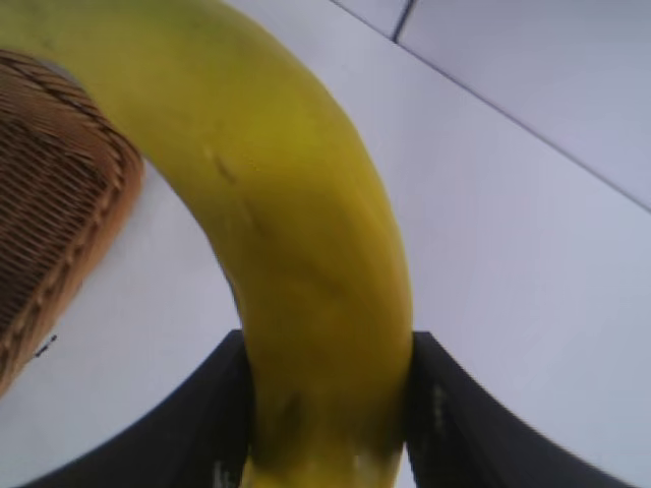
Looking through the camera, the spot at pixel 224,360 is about 100 mm away.
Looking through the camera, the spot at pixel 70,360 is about 338 mm away.
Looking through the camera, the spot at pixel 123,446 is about 73 mm away.
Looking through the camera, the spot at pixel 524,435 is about 79 mm away.
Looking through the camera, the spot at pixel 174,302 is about 347 mm away.
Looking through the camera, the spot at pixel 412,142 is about 374 mm away.
